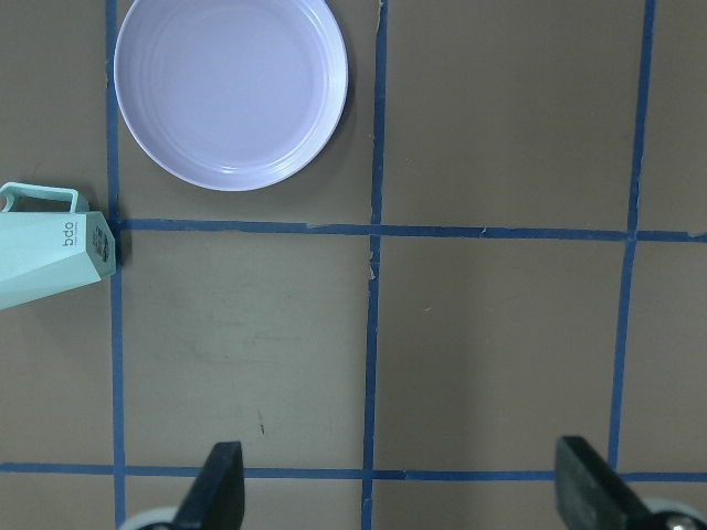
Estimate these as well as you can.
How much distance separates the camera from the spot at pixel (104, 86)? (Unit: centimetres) Maybe 46.6 centimetres.
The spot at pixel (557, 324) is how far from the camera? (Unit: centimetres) It's about 49.0 centimetres away.
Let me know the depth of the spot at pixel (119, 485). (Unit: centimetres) Depth: 50.3 centimetres.
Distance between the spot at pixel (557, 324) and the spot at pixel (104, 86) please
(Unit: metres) It's about 0.476 metres.
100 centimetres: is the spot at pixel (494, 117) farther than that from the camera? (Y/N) N
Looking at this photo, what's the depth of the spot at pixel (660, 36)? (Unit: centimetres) Its depth is about 46.5 centimetres.
